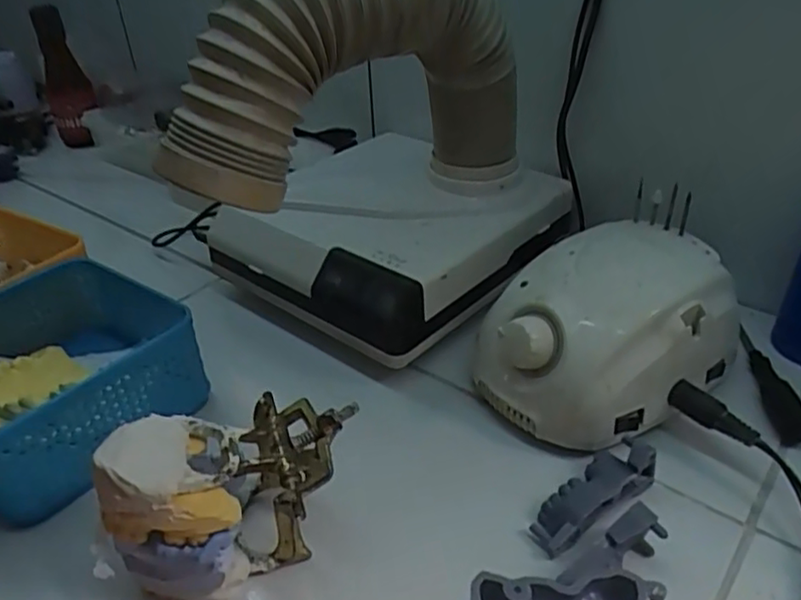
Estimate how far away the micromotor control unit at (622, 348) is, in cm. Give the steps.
Endpoints: (477, 335), (739, 335)
Actual size: about 15.3 cm
Apparent size = 739 - 477 = 262 px
Focal length: about 650 px
Depth = focal length * actual size / apparent size = 650 * 15.3 / 262 = 38.0 cm
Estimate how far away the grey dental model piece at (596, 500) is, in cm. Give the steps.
Endpoints: (534, 537), (653, 447)
Actual size: about 7.2 cm
Apparent size = sqrt((653 - 534)^2 + (537 - 447)^2) = 149 px
Depth = focal length * actual size / apparent size = 650 * 7.2 / 149 = 31.4 cm
